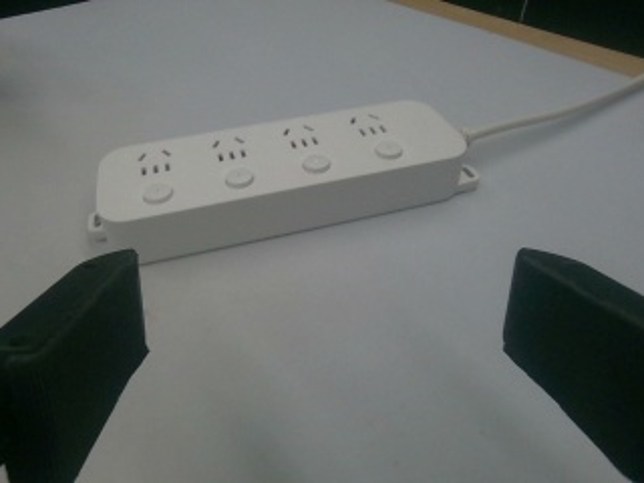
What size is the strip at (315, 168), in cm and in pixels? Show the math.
Actual span ≈ 20.0 cm
Edges: (96, 213), (463, 138)
Span in the image = √((463 - 96)² + (213 - 138)²) = 375 px
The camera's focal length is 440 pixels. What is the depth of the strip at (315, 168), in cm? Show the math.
Distance from the camera = focal length × actual span / span in the image = 440 × 20.0 / 375 = 23.5 cm
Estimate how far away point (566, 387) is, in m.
0.08
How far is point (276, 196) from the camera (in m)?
0.22
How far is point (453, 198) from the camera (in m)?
0.26
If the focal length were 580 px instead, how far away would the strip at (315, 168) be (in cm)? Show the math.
Distance from the camera = focal length × actual span / span in the image = 580 × 20.0 / 375 = 30.9 cm
